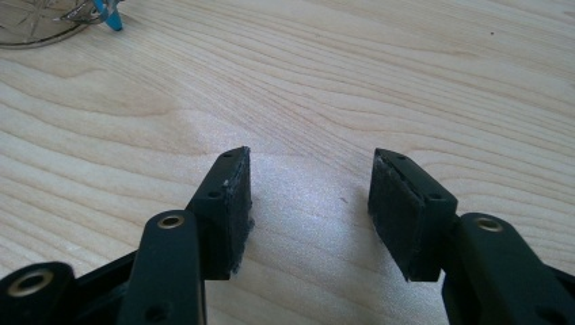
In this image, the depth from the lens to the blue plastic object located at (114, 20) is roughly 15.2 centimetres.
